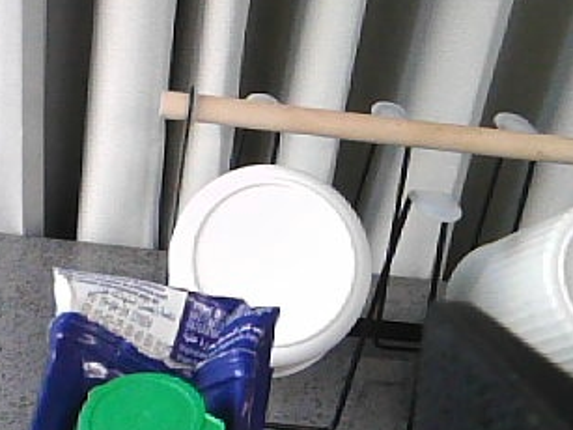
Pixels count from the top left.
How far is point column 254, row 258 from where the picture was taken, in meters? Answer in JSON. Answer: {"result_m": 0.398}
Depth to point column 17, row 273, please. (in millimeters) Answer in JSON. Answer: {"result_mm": 598}
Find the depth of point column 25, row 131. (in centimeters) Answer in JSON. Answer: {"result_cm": 59.5}
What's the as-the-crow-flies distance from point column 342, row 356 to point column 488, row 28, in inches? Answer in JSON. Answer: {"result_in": 8.5}
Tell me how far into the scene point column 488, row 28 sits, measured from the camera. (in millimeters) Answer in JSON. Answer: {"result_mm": 557}
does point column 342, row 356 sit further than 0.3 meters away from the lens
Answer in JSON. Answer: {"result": true}
